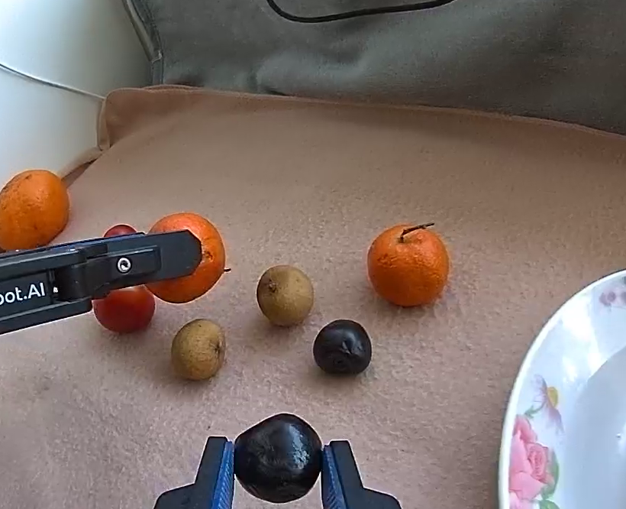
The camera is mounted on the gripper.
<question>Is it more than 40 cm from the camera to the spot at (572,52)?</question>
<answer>no</answer>
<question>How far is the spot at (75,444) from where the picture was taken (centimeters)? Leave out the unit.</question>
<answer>18.8</answer>
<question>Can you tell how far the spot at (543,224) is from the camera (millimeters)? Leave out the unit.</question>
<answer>229</answer>
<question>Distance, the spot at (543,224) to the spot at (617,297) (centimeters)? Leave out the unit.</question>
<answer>7.8</answer>
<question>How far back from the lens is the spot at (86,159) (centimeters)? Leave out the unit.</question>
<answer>41.2</answer>
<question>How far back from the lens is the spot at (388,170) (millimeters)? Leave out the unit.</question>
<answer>290</answer>
